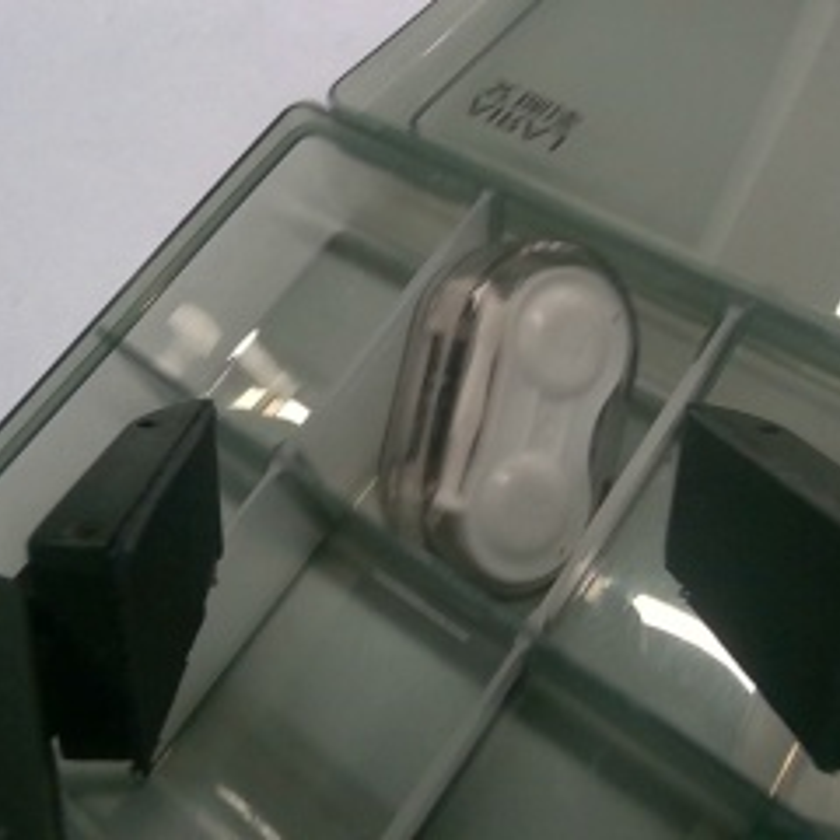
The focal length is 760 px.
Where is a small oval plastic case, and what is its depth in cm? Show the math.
Position in the image: (509, 418)
Edge pixels: (470, 574), (548, 240)
Span in the image = √((548 - 470)² + (574 - 240)²) = 343 px
True span ≈ 6.0 cm
Distance = focal length × true span / span in the image = 760 × 6.0 / 343 = 13.3 cm
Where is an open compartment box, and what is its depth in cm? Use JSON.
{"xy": [757, 159], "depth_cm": 18.1}
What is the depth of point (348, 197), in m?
0.20
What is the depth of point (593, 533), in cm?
13.4
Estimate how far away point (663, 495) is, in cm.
15.4
